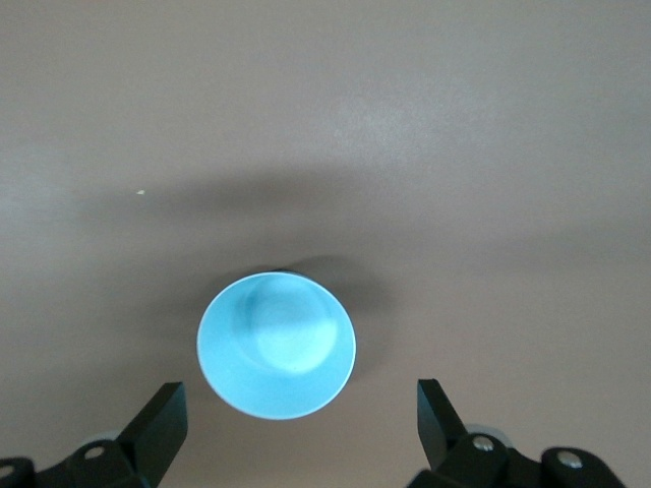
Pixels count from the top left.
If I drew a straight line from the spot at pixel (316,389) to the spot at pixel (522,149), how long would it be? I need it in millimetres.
My estimate is 257 mm.
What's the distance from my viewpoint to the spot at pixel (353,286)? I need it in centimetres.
It's 34.0 cm away.
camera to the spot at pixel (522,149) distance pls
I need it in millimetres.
Approximately 316 mm.
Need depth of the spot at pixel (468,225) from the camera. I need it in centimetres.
Its depth is about 32.9 cm.
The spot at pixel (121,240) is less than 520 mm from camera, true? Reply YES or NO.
YES
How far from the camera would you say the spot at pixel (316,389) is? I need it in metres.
About 0.324 m.
